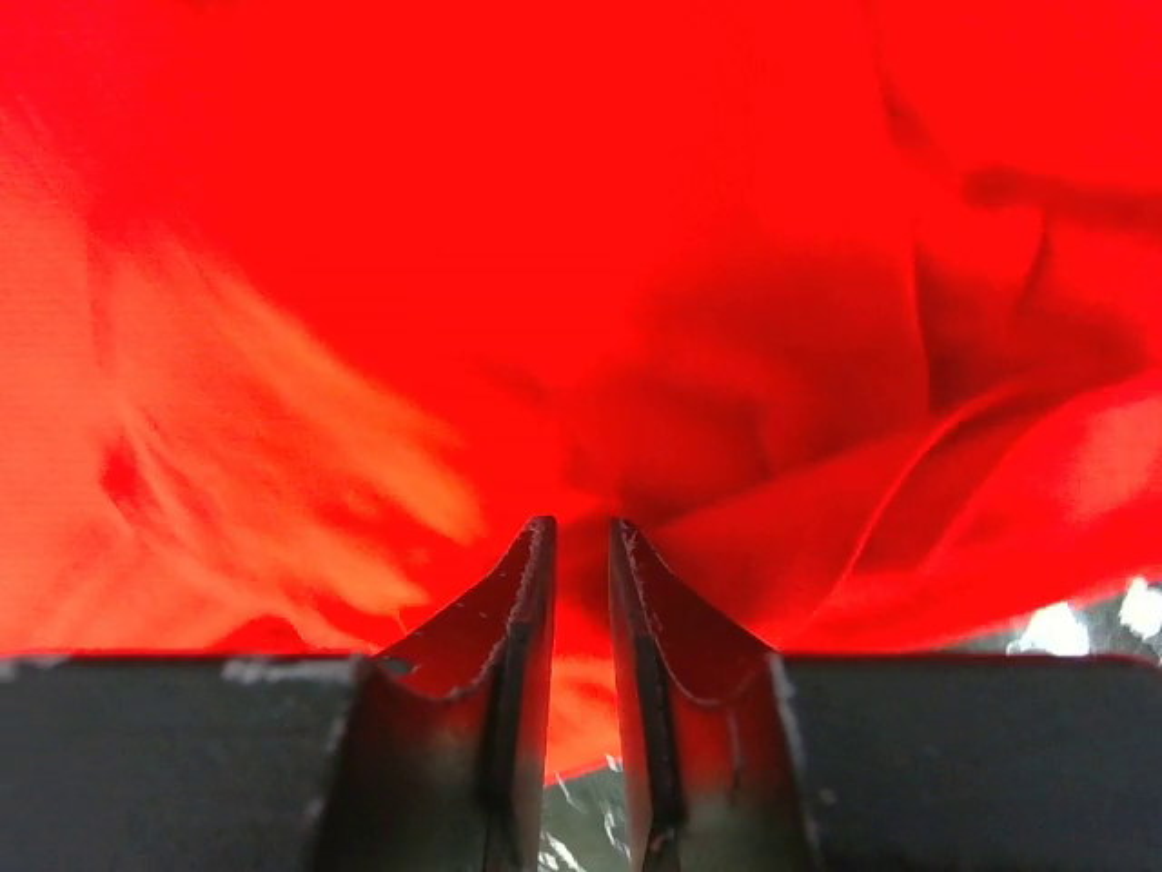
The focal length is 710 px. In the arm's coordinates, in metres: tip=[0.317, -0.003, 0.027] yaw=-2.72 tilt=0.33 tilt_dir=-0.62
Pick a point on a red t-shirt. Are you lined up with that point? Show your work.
Red t-shirt: at (763, 327)
Where the gripper would land: (586, 510)
Offset right in the image ~ 0.032 m
Offset up in the image ~ 0.045 m
Image right, in the arm's axes = (cos(yaw), sin(yaw)) = (cos(-2.72), sin(-2.72)) = (-0.912, -0.409)
Image up, in the arm's axes = (-sin(yaw), cos(yaw)) = (0.409, -0.912)
Move = offset right * image right + offset up * image up = 0.032 * (-0.912, -0.409) + 0.045 * (0.409, -0.912) = (-0.011, -0.054) m
Target = tip + move = (0.317, -0.003) + (-0.011, -0.054) = (0.306, -0.057) m
Distance to move = sqrt((-0.011)**2 + (-0.054)**2) = 0.055 m
Lined up (within 0.02 m)? 0.055 >= 0.02, so no
